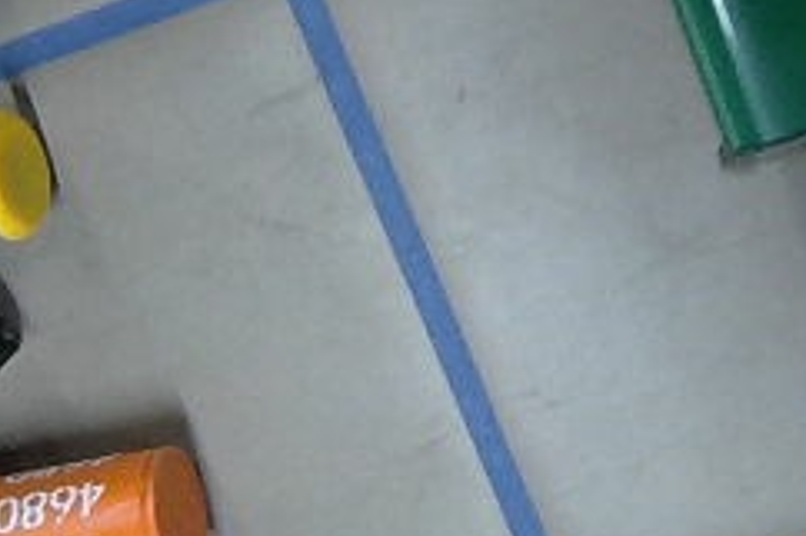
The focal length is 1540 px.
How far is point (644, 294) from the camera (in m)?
0.464
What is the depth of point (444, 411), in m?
0.472
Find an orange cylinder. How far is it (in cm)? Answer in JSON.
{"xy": [94, 534], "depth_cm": 43.5}
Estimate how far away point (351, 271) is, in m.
0.461
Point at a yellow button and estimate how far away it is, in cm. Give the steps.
Position in the image: (4, 168)
Opposite edges: (6, 111), (6, 238)
Size in pixels = 238 - 111 = 127 px
True size ≈ 3.6 cm
Depth = focal length * true size / size in pixels = 1540 * 3.6 / 127 = 43.7 cm
